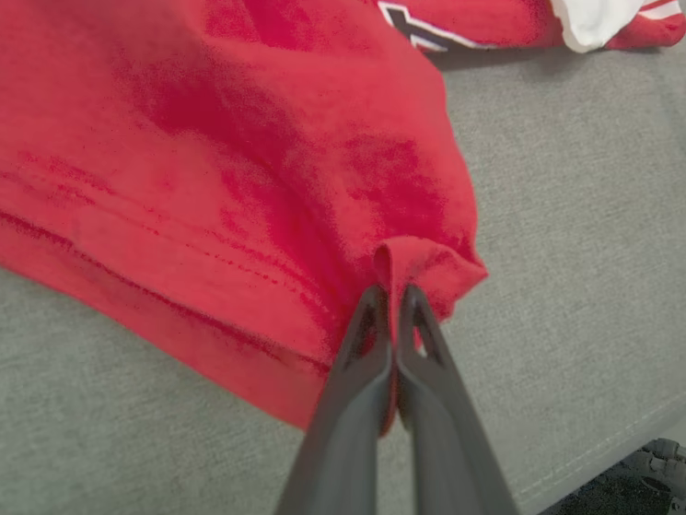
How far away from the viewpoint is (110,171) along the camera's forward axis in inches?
6.04

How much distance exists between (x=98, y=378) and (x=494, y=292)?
143mm

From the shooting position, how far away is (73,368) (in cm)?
14.4

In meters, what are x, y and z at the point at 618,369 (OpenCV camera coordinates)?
(0.123, 0.051, 0.186)

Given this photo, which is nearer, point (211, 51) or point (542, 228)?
point (211, 51)

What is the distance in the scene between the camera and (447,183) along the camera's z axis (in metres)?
0.132

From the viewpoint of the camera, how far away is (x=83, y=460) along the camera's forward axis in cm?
13.7

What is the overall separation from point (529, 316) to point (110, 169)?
0.541ft

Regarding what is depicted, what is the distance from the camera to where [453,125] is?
198 mm

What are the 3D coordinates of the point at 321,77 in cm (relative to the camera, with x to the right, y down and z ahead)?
(-0.6, -5.5, 14.1)

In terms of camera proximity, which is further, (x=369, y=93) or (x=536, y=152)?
(x=536, y=152)

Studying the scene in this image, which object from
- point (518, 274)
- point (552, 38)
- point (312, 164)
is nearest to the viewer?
point (312, 164)

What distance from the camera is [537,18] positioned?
20.2cm

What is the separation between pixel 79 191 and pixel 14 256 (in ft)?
0.090

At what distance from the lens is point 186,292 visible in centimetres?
14.2

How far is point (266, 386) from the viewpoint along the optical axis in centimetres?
14.3

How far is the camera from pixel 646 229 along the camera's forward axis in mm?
210

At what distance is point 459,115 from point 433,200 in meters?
0.087

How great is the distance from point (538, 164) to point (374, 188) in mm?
108

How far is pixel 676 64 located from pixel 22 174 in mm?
336

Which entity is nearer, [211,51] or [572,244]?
[211,51]

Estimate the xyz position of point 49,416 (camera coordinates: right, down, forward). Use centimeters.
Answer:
(-8.5, 4.6, 13.9)

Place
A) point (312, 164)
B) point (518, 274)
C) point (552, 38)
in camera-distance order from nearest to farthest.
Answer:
point (312, 164) < point (518, 274) < point (552, 38)
